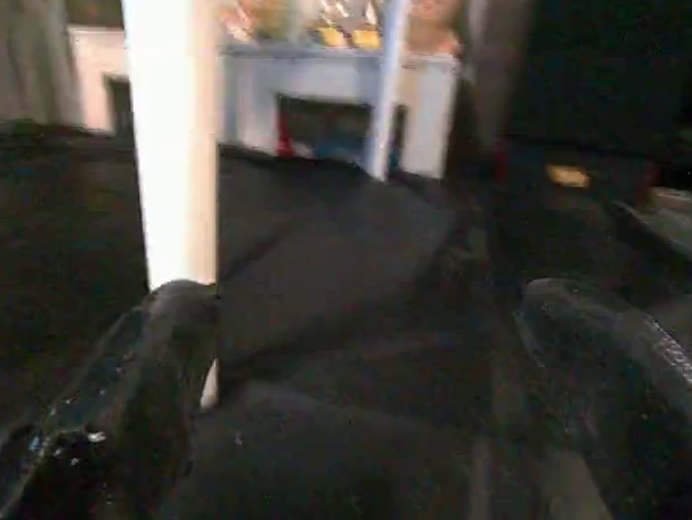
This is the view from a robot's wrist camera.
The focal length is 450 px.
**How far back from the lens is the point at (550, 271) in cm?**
roughly 40.9 cm

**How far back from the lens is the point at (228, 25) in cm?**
roughly 95.3 cm

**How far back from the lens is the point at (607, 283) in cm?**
roughly 39.8 cm

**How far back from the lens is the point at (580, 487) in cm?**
roughly 18.0 cm

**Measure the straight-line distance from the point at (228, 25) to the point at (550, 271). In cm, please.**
roughly 86.6 cm

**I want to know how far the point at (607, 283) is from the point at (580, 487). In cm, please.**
roughly 26.7 cm

